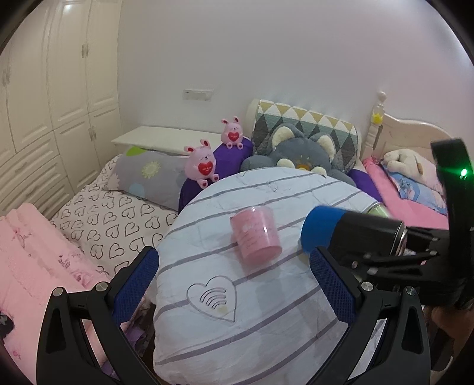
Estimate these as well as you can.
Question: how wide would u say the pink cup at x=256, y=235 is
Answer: roughly 62 millimetres

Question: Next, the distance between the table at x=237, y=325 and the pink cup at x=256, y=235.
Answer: They're about 121 millimetres apart.

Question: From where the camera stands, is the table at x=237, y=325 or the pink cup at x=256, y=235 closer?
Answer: Pretty sure it's the table.

